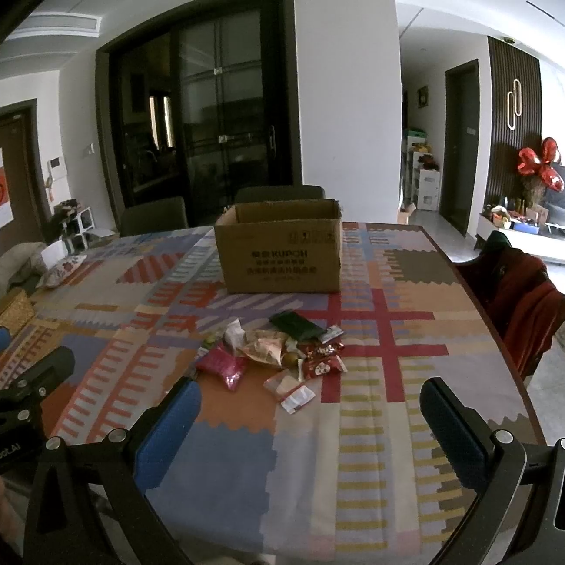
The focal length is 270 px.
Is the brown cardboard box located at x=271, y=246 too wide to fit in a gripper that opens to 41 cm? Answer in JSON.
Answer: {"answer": false}
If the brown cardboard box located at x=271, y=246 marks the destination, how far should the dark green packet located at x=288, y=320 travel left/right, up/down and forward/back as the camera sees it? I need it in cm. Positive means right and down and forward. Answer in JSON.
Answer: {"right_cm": -3.3, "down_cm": -13.0, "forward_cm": 2.8}
